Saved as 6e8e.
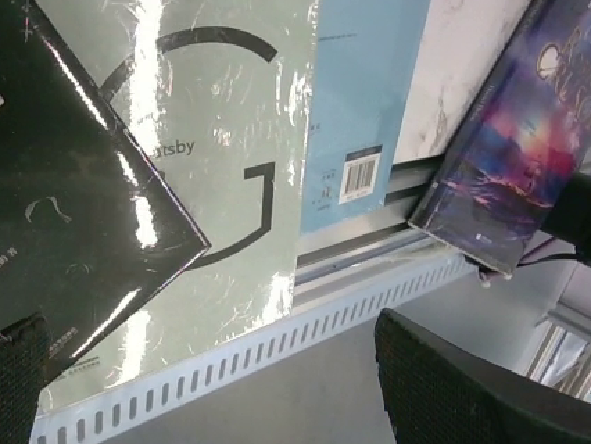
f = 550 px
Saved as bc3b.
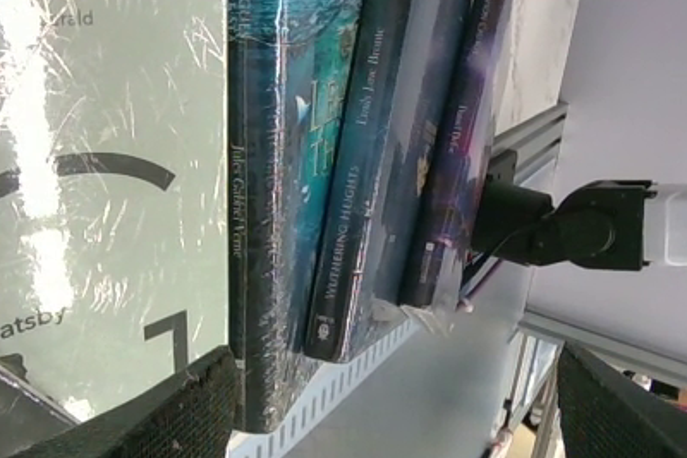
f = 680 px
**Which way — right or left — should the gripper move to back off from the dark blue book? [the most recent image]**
left

